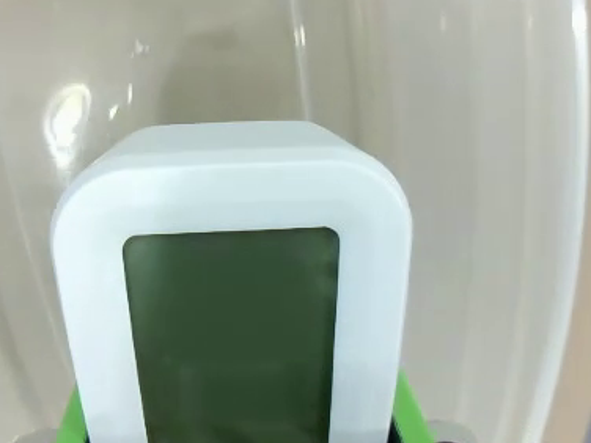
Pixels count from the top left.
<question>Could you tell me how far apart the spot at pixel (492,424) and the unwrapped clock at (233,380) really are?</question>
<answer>9 in</answer>
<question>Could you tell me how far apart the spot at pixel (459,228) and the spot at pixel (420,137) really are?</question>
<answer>2 in</answer>
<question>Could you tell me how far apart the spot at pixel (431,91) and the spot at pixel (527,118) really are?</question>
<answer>2 in</answer>
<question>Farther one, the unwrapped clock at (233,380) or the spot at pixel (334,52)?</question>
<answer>the spot at pixel (334,52)</answer>
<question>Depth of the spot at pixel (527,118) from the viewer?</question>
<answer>9 in</answer>
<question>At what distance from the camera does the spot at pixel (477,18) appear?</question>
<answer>8 in</answer>
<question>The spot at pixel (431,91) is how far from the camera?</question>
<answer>9 in</answer>
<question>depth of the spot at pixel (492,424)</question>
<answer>12 in</answer>
